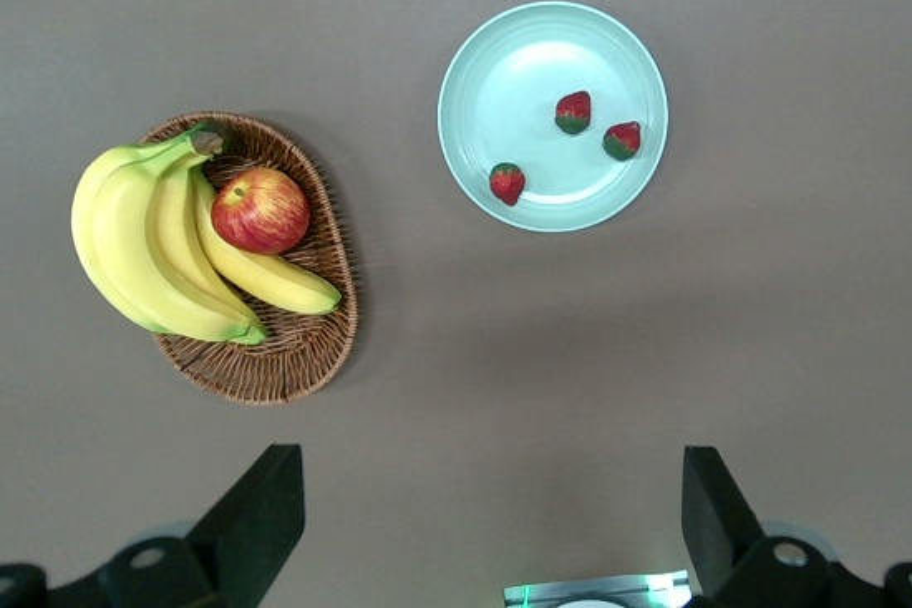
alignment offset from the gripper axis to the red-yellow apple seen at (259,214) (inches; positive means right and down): (-9, -1)
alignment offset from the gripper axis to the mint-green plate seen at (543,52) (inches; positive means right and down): (1, -7)
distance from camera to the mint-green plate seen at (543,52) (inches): 22
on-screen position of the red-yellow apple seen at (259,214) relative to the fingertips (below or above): above
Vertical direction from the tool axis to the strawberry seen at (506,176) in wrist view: up
